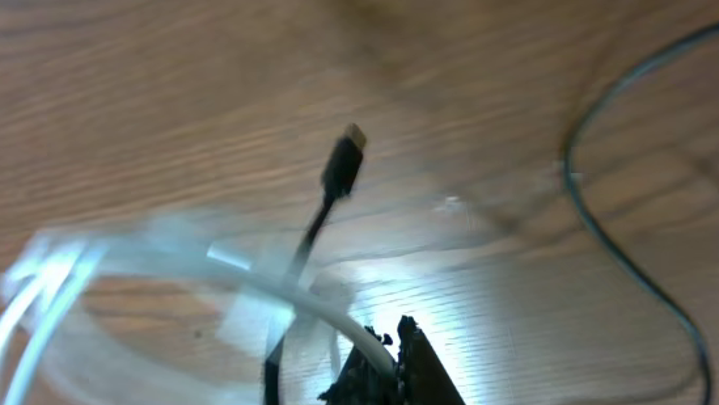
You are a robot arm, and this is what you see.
Question: the surface at (168, 338) or the surface at (354, 133) nearer to camera
Answer: The surface at (354, 133).

Question: How far is the surface at (430, 24) from me, looking through this camera?
Answer: 23.0 centimeters.

Question: Estimate the distance from the camera to the surface at (673, 344).
Answer: 24.7 centimeters.

